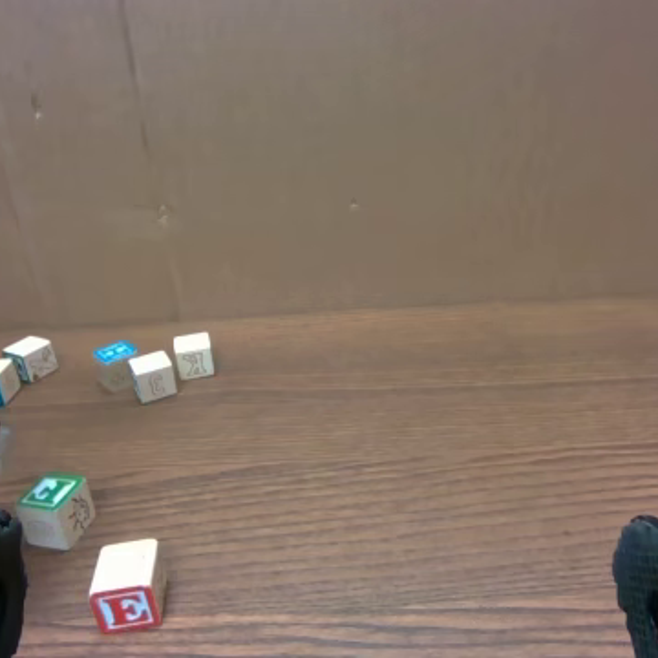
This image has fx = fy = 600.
Query: Would a depth camera at this viewpoint give the pale cube @ <152, 375> a greater depth reading than the white-sided cube @ <128, 583>?
Result: yes
Query: If the white-sided cube @ <128, 583> must leave the photo by the nearest side, which way does it travel, left or right?
Result: left
Query: Seen through the back of a slide of this image, which side holds the white-sided cube @ <128, 583>, right or left?
Result: right
Query: When painting this scene from back to front, would the white-sided cube @ <128, 583> be painted before the pale cube @ <152, 375>?
Result: no
